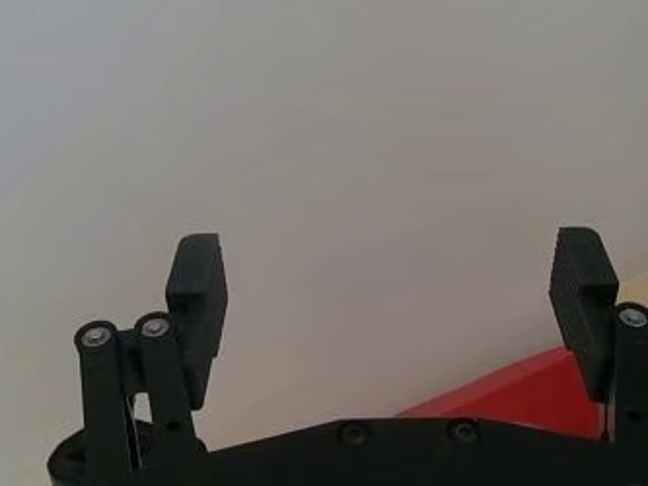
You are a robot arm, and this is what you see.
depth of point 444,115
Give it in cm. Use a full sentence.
The camera is separated from point 444,115 by 48.9 centimeters.

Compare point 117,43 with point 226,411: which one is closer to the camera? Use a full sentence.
Between point 117,43 and point 226,411, the one closer to the camera is point 117,43.

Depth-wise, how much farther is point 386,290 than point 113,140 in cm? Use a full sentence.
Measured from the camera, point 386,290 sits behind point 113,140 by 9.3 centimeters.

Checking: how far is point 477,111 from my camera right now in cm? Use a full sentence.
The camera sees point 477,111 at a depth of 49.8 centimeters.

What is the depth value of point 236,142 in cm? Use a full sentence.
From the viewpoint of this photo, point 236,142 is 44.1 centimeters away.

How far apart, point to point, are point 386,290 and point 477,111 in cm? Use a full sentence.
distance from point 386,290 to point 477,111 is roughly 13.3 centimeters

